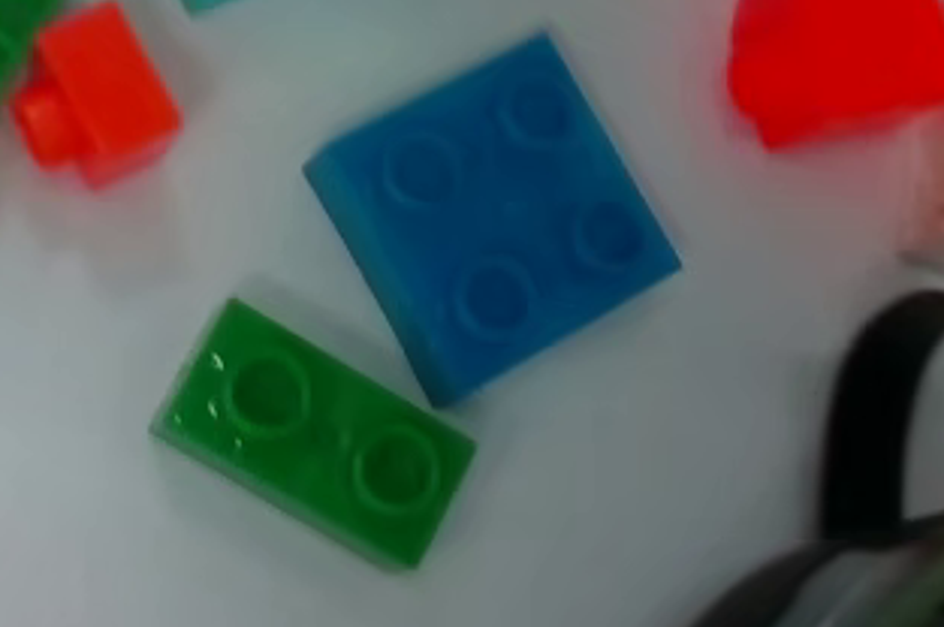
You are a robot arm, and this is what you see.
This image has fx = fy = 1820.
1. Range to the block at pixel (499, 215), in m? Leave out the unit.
0.205
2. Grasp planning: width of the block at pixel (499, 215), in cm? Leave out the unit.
3.3
